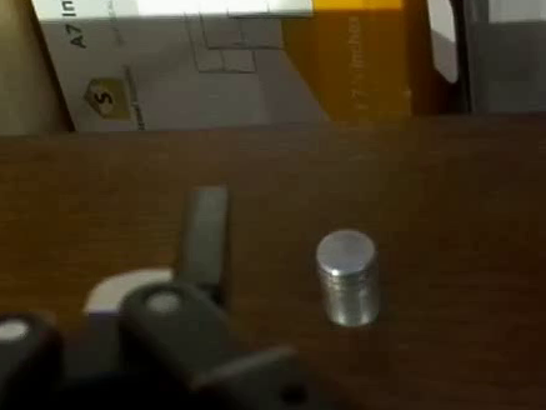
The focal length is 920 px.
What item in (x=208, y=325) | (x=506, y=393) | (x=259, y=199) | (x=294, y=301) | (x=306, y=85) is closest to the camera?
(x=208, y=325)

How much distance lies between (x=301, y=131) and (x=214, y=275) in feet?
0.354

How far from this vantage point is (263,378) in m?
0.099

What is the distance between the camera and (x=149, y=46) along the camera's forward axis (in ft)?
1.120

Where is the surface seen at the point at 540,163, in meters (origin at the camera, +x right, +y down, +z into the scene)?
(0.062, -0.010, 0.213)

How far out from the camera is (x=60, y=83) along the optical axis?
361 mm

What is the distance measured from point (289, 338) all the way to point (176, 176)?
0.196ft

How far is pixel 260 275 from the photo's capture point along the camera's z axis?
0.199m

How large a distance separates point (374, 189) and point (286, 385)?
0.399 ft

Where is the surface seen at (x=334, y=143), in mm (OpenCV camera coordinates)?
(15, -16, 229)

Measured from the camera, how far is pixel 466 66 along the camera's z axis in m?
0.293

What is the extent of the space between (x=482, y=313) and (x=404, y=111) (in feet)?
0.532

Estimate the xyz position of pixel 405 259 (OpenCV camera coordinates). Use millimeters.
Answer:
(28, 11, 196)

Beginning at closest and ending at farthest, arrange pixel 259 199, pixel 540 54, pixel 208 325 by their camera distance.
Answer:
pixel 208 325
pixel 259 199
pixel 540 54

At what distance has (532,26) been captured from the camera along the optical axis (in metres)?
0.271

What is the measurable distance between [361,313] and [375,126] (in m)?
0.064

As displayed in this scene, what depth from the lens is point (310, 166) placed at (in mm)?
223

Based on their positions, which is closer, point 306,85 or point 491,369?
point 491,369

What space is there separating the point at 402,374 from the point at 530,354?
0.024 metres

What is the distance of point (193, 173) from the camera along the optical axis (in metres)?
0.227

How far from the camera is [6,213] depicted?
224mm

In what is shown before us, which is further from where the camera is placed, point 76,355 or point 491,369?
point 491,369

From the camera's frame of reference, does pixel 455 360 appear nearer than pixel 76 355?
No
